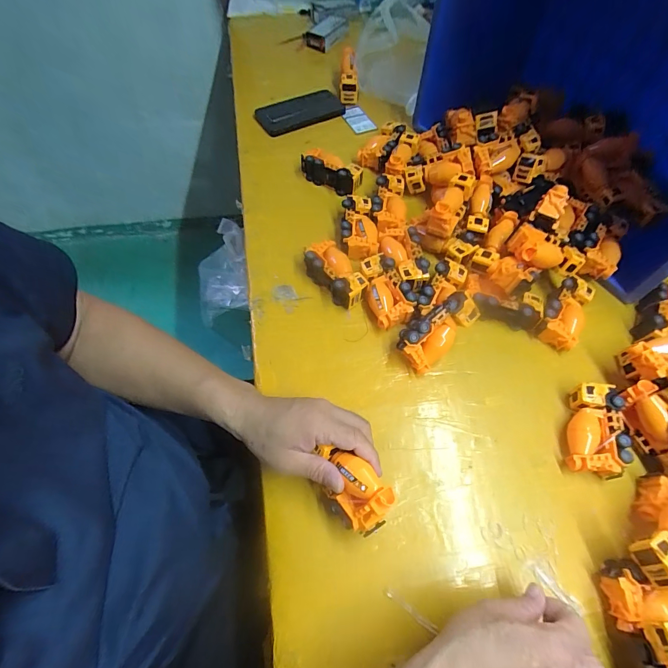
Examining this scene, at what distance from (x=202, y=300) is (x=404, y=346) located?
0.758m

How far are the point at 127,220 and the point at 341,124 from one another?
3.431 ft

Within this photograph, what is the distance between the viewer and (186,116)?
1119mm

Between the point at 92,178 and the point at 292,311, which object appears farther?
the point at 92,178

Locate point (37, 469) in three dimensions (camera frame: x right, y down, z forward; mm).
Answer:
(-177, 82, 222)

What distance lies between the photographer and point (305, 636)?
317 mm

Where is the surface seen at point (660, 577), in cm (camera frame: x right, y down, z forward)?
(28.6, 21.3, 28.8)

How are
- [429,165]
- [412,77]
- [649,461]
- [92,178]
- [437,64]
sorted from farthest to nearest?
[92,178]
[412,77]
[437,64]
[429,165]
[649,461]

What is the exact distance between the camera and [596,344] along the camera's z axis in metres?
0.472

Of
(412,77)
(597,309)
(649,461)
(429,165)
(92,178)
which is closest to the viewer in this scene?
(649,461)

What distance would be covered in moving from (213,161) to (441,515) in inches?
50.74

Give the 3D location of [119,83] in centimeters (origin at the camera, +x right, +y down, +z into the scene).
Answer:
(-58.4, -68.2, 105.6)

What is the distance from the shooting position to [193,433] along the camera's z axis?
47.5 centimetres

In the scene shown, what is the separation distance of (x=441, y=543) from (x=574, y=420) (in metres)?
0.211

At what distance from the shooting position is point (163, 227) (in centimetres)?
147.4

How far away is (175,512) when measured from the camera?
323 mm

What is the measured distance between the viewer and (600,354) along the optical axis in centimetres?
46.6

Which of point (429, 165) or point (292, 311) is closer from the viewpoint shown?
point (292, 311)

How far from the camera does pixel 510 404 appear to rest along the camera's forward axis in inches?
17.05

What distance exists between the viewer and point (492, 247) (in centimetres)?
49.5

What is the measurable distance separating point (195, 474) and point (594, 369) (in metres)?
0.504

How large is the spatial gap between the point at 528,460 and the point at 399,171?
469 mm

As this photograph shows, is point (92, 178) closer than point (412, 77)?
No
